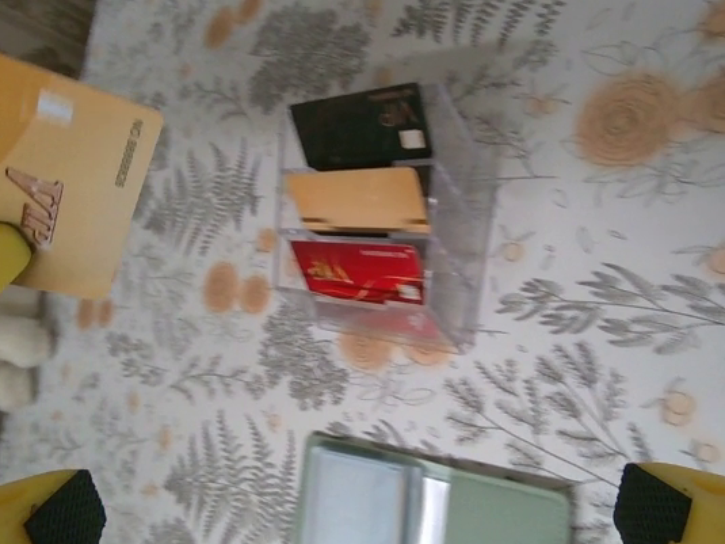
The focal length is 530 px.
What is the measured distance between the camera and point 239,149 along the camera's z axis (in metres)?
0.423

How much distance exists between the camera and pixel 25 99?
0.471 feet

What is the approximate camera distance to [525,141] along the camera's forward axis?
27.6 centimetres

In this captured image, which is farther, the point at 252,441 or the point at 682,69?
the point at 252,441

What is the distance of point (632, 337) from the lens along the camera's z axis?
228 millimetres

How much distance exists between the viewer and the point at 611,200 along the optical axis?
0.802ft

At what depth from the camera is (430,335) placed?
0.288 meters

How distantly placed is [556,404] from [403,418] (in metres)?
0.084

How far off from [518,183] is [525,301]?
61 millimetres

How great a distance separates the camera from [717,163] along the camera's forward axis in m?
0.222

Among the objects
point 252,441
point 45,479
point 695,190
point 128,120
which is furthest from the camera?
point 252,441

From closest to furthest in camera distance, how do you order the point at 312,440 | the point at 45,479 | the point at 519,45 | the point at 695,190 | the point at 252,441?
the point at 45,479
the point at 695,190
the point at 519,45
the point at 312,440
the point at 252,441

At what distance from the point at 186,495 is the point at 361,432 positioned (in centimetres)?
17.2

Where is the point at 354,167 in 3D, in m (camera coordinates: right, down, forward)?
(-0.004, -0.056, 0.285)

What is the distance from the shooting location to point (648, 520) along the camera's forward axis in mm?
84

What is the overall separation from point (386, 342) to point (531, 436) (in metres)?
0.095

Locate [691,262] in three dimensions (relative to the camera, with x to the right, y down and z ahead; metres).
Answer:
(0.137, -0.004, 0.220)

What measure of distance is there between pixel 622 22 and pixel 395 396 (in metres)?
0.220

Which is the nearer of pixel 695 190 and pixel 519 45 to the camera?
pixel 695 190

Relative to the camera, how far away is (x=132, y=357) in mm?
464

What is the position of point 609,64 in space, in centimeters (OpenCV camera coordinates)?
(11.8, -9.9, 25.7)

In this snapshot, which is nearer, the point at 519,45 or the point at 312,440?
the point at 519,45

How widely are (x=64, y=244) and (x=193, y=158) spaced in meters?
0.302
